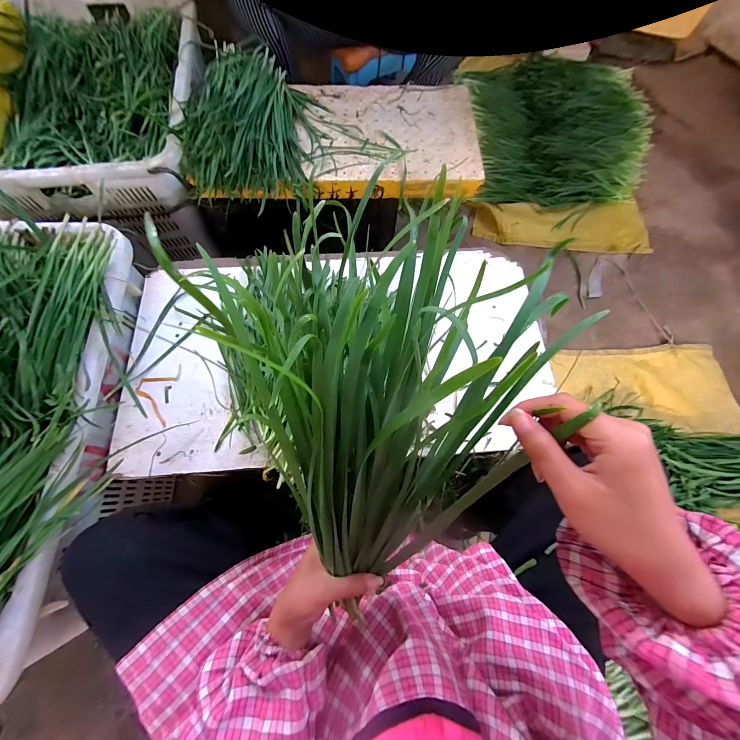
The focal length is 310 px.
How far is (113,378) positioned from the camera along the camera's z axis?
517 millimetres

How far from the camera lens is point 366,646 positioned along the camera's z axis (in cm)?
31.3

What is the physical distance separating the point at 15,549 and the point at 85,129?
2.800 ft

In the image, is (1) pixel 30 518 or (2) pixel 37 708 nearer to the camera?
(1) pixel 30 518

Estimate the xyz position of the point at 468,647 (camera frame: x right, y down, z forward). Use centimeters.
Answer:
(9.9, 28.1, 31.8)

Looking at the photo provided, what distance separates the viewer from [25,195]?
583 millimetres

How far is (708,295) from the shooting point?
2.836 feet

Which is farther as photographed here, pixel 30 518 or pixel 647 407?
pixel 647 407

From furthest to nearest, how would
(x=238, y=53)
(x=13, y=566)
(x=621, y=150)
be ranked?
(x=621, y=150) > (x=238, y=53) > (x=13, y=566)

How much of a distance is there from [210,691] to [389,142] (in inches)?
35.87

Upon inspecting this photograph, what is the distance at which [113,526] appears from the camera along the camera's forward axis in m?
0.334

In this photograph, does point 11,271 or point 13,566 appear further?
point 11,271

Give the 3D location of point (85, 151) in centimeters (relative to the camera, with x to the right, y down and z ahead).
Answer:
(-59.1, -45.4, 65.1)

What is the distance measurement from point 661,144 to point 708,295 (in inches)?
25.50

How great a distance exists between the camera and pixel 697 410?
78.4 cm

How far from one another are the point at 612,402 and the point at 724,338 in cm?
35.1

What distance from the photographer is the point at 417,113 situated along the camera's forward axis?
2.388 feet

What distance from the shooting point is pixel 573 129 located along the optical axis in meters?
0.952

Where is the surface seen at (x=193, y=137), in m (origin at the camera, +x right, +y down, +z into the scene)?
(-0.353, -0.464, 0.626)

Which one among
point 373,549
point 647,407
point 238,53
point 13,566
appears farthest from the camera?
point 647,407

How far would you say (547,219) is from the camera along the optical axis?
0.978m

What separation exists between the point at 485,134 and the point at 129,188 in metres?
0.981

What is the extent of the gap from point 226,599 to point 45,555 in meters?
0.241
